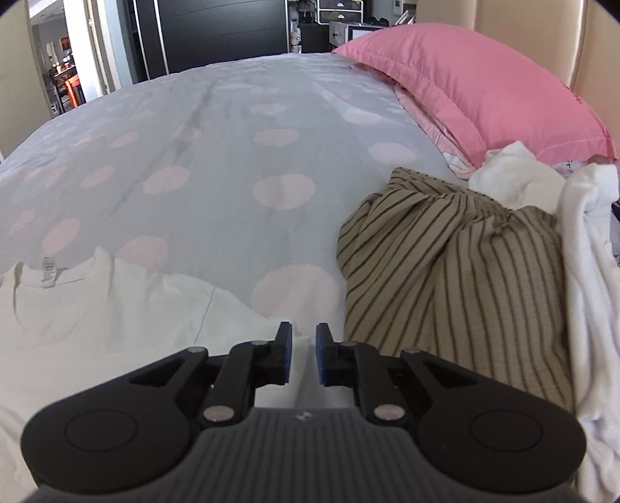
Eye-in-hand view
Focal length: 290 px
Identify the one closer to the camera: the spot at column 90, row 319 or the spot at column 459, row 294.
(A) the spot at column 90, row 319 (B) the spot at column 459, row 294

B

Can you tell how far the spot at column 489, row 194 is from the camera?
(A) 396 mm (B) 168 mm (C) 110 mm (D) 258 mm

D

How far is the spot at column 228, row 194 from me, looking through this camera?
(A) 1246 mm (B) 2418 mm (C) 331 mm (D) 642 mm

C

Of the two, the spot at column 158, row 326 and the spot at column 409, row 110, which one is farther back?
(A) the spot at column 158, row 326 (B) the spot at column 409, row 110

B

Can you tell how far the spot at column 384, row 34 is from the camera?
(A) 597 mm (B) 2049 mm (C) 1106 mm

A

